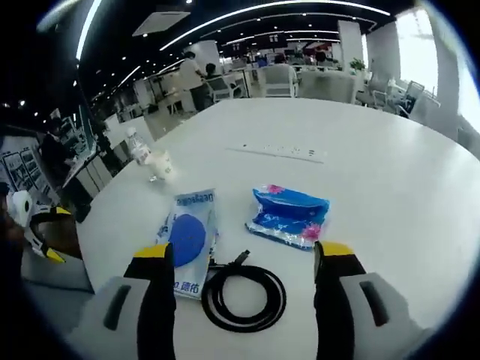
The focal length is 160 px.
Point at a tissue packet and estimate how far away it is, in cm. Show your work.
Position in the image: (290, 217)
Edges: (278, 241), (293, 190)
Size in pixels = √((293 - 278)² + (241 - 190)²) = 53 px
Physical size ≈ 8.4 cm
Depth = focal length · physical size / size in pixels = 160 · 8.4 / 53 = 25.4 cm
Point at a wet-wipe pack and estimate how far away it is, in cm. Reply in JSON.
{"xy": [189, 228], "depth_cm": 26.9}
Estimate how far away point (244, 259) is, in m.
0.209
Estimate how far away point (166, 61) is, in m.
3.996
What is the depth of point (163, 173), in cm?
38.4
